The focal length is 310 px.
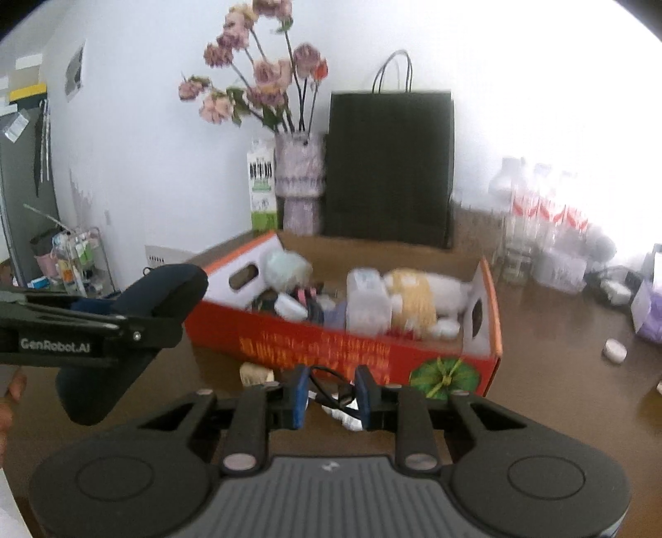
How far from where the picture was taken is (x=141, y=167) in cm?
101.6

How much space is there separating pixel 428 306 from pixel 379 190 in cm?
33.2

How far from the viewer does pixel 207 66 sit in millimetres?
700

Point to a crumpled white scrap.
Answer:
(345,418)

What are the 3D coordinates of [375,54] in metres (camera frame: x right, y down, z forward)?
(0.099, -0.548, 0.525)

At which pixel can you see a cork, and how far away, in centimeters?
(257,374), 27.0 centimeters

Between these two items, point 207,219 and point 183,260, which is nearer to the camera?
point 207,219

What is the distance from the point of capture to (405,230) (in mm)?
582

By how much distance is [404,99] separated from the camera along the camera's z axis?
18.76 inches

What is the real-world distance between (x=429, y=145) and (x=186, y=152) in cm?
81.1

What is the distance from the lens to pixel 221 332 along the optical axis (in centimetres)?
30.5

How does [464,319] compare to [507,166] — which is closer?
[464,319]

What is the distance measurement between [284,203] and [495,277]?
0.52 metres

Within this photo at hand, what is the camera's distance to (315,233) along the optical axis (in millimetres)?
705

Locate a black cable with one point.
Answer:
[335, 392]

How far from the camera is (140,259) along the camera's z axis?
1280mm

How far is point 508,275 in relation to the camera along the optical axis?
495 mm

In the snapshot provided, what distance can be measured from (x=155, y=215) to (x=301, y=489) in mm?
1321

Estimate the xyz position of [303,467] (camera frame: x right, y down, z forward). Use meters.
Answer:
(-0.006, 0.033, 0.054)

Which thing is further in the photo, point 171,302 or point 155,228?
point 155,228
